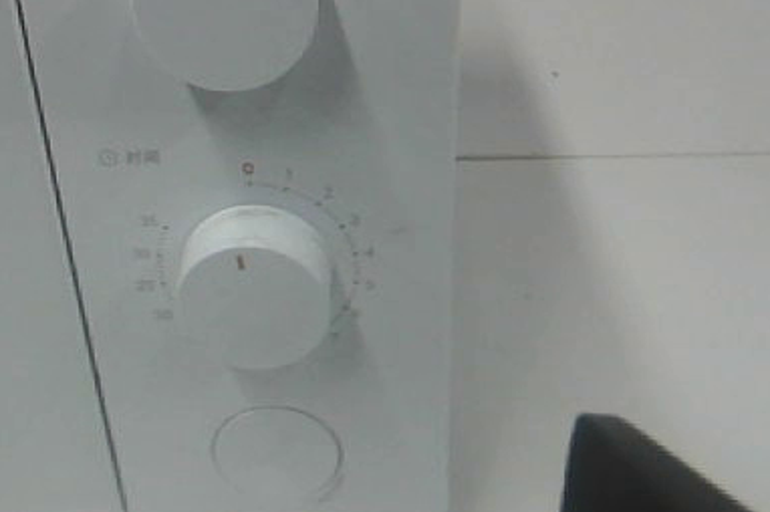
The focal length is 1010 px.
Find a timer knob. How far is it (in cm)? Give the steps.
Position in the image: (254, 279)
Edges: (257, 206), (257, 369)
Size in the image = 369 - 206 = 163 px
Real size ~ 3.9 cm
Distance = focal length * real size / size in the image = 1010 * 3.9 / 163 = 24.2 cm
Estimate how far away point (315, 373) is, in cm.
25.9
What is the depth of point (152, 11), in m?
0.197
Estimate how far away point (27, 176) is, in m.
0.236
